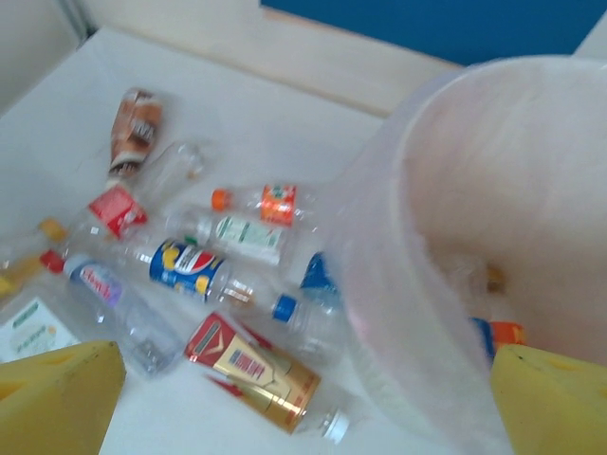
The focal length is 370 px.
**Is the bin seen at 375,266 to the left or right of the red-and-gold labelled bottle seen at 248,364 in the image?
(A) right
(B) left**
A

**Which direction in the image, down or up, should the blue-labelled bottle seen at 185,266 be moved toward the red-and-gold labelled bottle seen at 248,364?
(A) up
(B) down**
B

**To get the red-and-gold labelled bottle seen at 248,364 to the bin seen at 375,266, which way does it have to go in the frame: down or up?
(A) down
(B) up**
B

